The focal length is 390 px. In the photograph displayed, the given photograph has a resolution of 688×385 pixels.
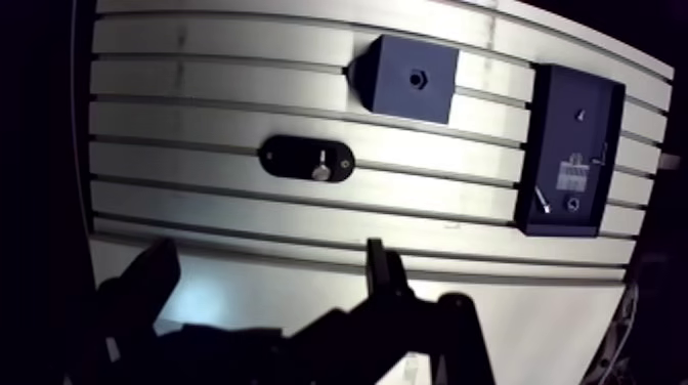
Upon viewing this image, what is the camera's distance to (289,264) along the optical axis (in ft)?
1.513

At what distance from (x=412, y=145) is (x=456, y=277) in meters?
0.181

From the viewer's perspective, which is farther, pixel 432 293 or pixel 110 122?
pixel 432 293

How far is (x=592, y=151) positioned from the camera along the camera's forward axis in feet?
1.431

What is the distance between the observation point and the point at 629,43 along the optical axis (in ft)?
1.317

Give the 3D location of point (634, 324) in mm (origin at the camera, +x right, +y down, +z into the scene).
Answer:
(1764, 725, 1779)

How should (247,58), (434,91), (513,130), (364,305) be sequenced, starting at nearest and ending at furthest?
(364,305)
(434,91)
(247,58)
(513,130)

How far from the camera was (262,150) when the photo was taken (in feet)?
1.372

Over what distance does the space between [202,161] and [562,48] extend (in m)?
0.456

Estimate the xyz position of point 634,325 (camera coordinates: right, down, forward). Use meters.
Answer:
(1.768, 0.733, 1.781)

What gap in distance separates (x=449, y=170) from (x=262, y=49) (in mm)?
251

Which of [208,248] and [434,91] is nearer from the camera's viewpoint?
[434,91]

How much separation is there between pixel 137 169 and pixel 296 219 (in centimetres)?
20.3

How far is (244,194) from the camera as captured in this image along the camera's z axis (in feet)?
1.462

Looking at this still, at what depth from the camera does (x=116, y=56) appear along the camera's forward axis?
15.23 inches

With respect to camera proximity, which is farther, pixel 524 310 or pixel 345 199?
pixel 524 310

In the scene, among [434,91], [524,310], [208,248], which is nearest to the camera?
[434,91]

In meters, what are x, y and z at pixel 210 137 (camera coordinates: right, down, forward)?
(-0.145, -0.073, 0.419)

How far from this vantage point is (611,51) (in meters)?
0.401

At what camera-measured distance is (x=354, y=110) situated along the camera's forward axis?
16.48 inches

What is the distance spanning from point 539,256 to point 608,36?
31.9 centimetres

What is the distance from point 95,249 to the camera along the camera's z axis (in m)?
0.438

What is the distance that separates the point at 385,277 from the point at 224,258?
0.356 m
